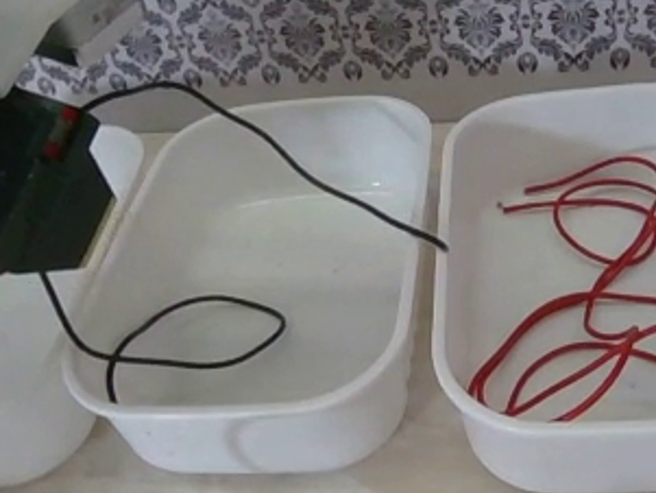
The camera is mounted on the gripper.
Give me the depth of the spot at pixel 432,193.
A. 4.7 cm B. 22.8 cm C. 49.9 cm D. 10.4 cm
C.
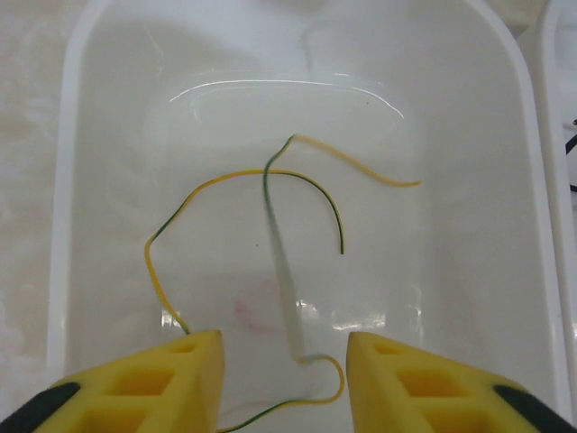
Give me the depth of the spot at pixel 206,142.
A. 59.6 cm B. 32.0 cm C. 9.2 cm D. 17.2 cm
D.
